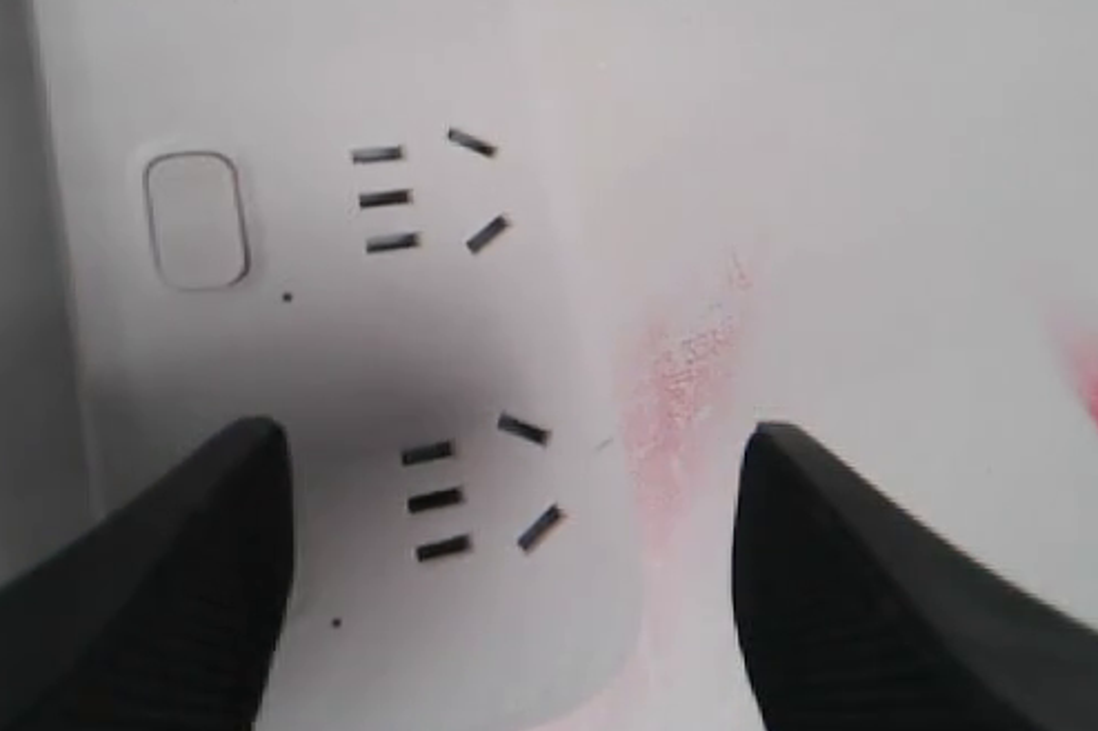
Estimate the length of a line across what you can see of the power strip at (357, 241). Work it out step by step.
Actual span ≈ 6.7 cm
Endpoints: (76, 303), (550, 199)
Span in pixels = √((550 - 76)² + (303 - 199)²) = 485 px
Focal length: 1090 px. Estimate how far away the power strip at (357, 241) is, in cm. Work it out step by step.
Distance = focal length × actual span / span in pixels = 1090 × 6.7 / 485 = 15.1 cm
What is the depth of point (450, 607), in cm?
14.7
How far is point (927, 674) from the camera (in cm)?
7.1
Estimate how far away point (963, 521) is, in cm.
21.8
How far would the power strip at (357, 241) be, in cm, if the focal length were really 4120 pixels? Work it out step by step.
Distance = focal length × actual span / span in pixels = 4120 × 6.7 / 485 = 56.9 cm
